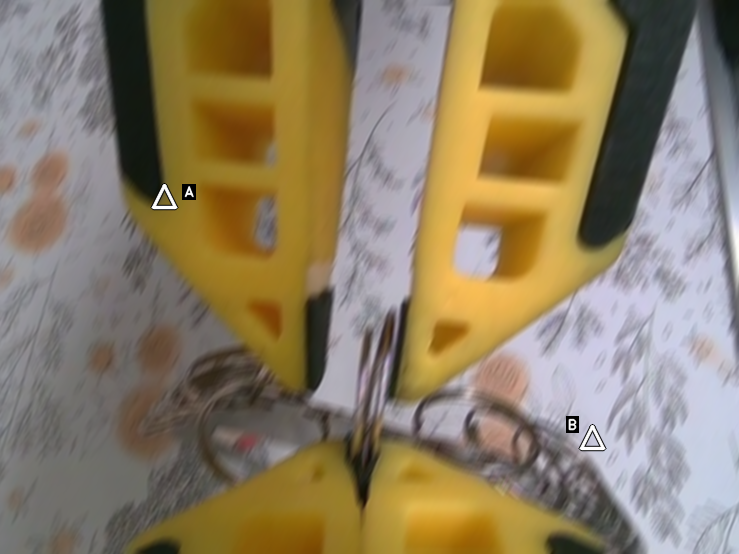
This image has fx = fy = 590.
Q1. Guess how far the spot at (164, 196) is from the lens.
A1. About 78 millimeters.

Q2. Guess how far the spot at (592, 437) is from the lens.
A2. About 294 millimeters.

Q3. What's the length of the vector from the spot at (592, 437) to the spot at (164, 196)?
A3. About 271 millimeters.

